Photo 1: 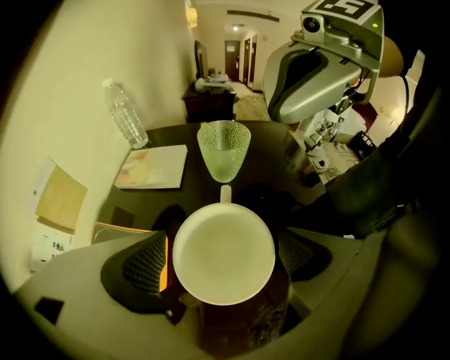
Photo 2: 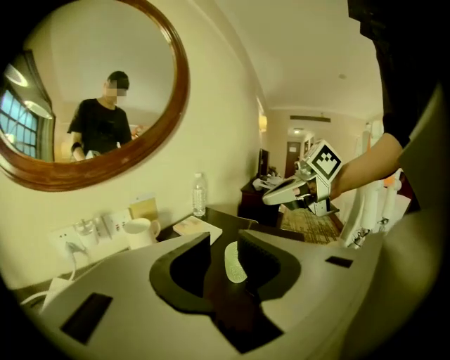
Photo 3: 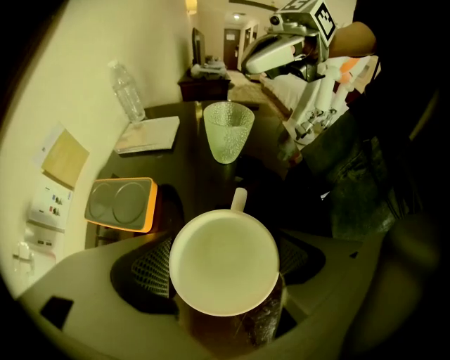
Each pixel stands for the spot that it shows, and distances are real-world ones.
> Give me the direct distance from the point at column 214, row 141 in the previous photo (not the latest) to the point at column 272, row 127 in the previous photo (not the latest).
Roughly 3944 mm in a straight line.
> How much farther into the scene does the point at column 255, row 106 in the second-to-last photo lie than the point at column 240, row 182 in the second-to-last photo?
The point at column 255, row 106 in the second-to-last photo sits 412 mm further back.
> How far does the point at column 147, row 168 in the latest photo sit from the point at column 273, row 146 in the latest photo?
Around 301 mm.
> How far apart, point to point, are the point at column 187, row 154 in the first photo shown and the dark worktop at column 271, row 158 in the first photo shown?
It comes to 212 mm.
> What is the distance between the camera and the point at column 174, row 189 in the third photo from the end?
Somewhere near 205 mm.
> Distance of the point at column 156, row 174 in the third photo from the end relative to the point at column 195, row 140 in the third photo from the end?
approx 144 mm
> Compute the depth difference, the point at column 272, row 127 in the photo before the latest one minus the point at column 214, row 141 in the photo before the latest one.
2938 mm more distance.
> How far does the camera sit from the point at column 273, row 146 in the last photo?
I'd estimate 247 mm.
